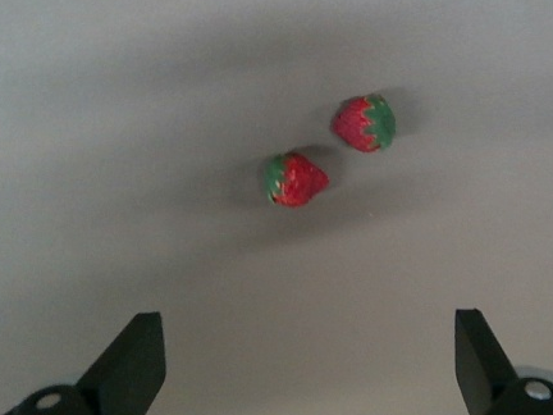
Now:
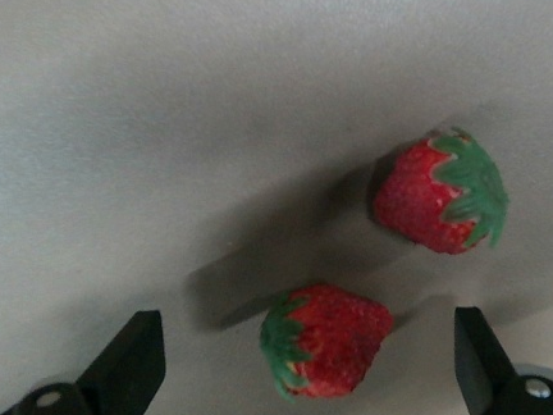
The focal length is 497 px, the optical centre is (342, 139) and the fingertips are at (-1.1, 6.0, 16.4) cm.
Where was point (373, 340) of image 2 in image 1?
[316, 184]
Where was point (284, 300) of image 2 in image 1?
[279, 156]
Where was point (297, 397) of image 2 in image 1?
[275, 202]
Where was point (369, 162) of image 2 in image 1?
[333, 102]
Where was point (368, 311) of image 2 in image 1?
[317, 172]
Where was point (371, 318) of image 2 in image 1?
[319, 176]
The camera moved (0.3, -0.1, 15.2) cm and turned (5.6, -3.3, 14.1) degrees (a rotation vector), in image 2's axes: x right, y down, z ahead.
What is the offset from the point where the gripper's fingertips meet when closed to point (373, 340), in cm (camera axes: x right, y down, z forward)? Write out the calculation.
Same point in image 1: (316, 184)
Lens distortion: small
Without the rotation = (316, 184) rotated by (-5.6, 3.3, -14.1) degrees = (362, 235)
Parallax in y = 235 - 340 = -105 px
Pixels from centre = 235 - 139 = 96 px
Depth = (focal length · move down - pixels from centre · move ahead) / parallax = (497 · (-0.1) - 96 · 15.2) / (-105) = (-49.7 - 1459.2) / (-105) = -1508.9 / (-105) = 14.4 cm
Right of the camera = (x - centre x) · depth / focal length = (373 - 342) · 14.4 / 497 = 0.9 cm
Down from the camera = (y - centre y) · depth / focal length = (340 - 139) · 14.4 / 497 = 5.8 cm
Offset = (right, down, depth) - fingertips = (0.9, 5.8, 14.4) - (-1.1, 6.0, 16.4) = (2.0, -0.2, -2.0) cm
Between the fingers? yes
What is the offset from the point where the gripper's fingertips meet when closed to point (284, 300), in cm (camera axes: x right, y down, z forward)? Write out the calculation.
Same point in image 1: (279, 156)
Lens distortion: small
Without the rotation = (279, 156) rotated by (-5.6, 3.3, -14.1) degrees = (319, 216)
Parallax in y = 216 - 300 = -84 px
Pixels from centre = 216 - 139 = 77 px
Depth = (focal length · move down - pixels from centre · move ahead) / parallax = (497 · (-0.1) - 77 · 15.2) / (-84) = (-49.7 - 1170.4) / (-84) = -1220.1 / (-84) = 14.5 cm
Right of the camera = (x - centre x) · depth / focal length = (284 - 342) · 14.5 / 497 = -1.7 cm
Down from the camera = (y - centre y) · depth / focal length = (300 - 139) · 14.5 / 497 = 4.7 cm
Offset = (right, down, depth) - fingertips = (-1.7, 4.7, 14.5) - (-1.1, 6.0, 16.4) = (-0.6, -1.3, -1.9) cm
Between the fingers? maybe
